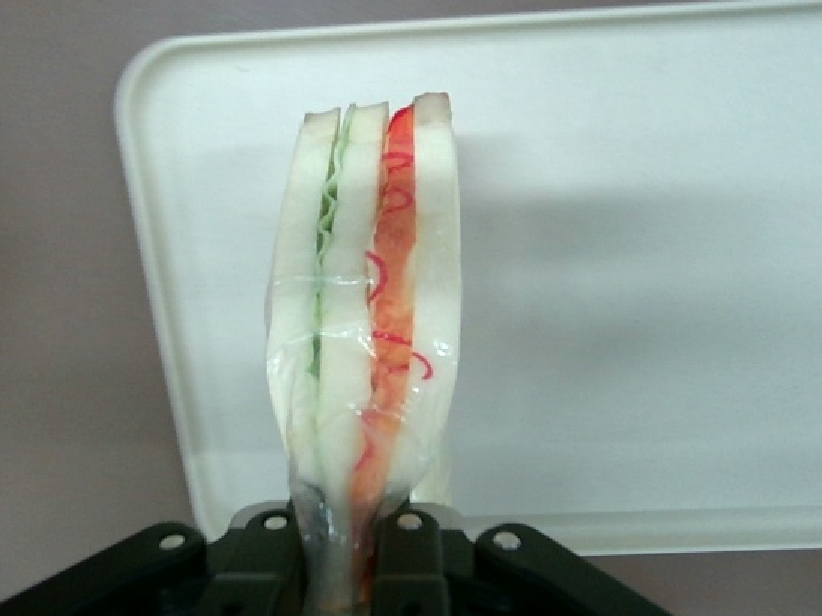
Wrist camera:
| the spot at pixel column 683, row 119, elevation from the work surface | 0 mm |
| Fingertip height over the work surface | 125 mm |
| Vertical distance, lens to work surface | 265 mm |
